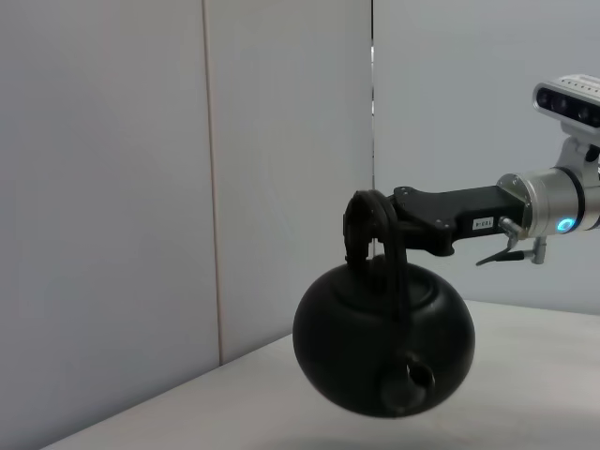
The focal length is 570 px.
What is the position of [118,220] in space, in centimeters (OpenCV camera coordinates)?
(-16.6, -0.6, 54.4)

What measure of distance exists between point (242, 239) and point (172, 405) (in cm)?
21.4

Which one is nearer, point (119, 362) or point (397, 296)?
point (397, 296)

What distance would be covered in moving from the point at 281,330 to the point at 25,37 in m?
0.471

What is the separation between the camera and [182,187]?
2.001ft

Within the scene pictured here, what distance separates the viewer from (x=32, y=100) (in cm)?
46.9

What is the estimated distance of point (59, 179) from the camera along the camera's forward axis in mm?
493

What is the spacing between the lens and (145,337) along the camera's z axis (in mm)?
580

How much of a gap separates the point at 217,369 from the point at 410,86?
548mm

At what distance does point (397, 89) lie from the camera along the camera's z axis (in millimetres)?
938

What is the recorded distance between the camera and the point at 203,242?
64.0 cm

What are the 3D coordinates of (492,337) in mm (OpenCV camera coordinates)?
(254, 141, 733)

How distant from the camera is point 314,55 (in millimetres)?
808

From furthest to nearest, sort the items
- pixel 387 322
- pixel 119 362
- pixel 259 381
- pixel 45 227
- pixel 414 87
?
1. pixel 414 87
2. pixel 259 381
3. pixel 119 362
4. pixel 45 227
5. pixel 387 322

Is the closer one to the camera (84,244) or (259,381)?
(84,244)

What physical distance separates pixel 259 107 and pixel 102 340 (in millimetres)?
337

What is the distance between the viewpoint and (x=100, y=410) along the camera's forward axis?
1.778 feet

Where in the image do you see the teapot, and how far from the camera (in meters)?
(383, 346), 0.365 meters
